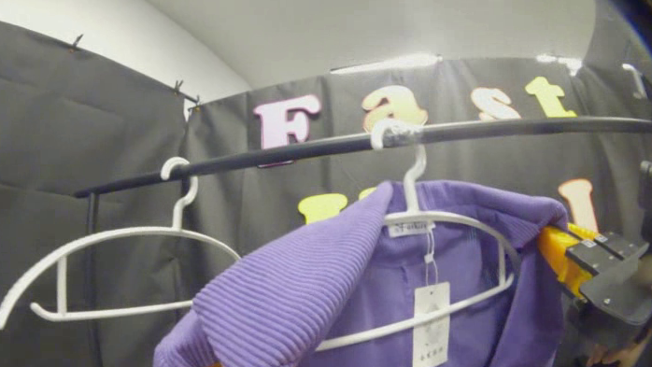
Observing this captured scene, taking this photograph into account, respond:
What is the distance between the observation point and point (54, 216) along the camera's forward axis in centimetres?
64.2

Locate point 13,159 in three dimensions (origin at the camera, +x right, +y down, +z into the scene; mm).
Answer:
(-924, -114, 531)

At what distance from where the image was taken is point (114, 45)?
3.928 ft

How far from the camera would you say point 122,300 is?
0.788 meters

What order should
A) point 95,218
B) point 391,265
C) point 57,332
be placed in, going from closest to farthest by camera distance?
point 391,265
point 95,218
point 57,332

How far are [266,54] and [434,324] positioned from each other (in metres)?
2.758

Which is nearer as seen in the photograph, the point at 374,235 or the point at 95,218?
the point at 374,235

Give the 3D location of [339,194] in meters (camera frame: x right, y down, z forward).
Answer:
(0.045, 0.040, 0.970)

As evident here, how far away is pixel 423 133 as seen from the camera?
269mm

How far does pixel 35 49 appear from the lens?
620mm

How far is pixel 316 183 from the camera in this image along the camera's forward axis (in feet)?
3.319

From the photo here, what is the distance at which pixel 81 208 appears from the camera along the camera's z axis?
74.3 centimetres

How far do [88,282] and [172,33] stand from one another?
6.942 ft

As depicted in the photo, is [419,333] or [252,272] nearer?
[252,272]

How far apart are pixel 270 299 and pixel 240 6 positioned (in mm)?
2435

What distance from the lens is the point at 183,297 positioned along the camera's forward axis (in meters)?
0.925

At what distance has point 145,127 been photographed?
1.091 metres

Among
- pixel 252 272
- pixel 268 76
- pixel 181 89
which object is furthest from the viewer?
pixel 268 76

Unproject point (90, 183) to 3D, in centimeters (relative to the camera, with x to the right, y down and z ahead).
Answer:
(-80.1, -1.4, 79.6)

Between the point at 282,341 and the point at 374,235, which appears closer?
the point at 282,341

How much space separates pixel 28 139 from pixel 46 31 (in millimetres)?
776

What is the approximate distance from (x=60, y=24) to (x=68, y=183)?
1.044 m

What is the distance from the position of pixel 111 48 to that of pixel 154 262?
1.343 metres
